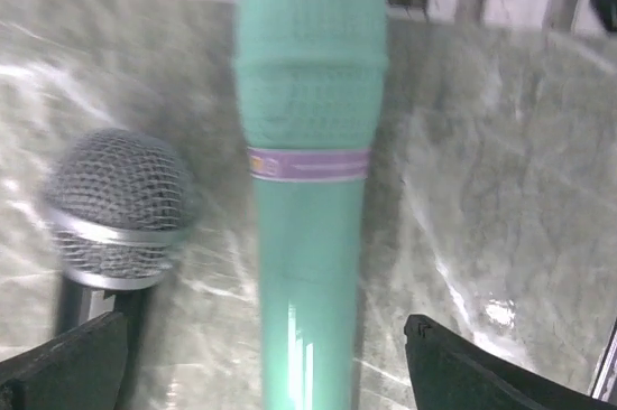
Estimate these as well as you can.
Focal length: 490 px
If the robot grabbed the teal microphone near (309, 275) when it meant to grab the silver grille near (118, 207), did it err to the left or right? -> right
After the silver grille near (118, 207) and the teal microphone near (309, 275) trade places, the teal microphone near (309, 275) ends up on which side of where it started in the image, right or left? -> left
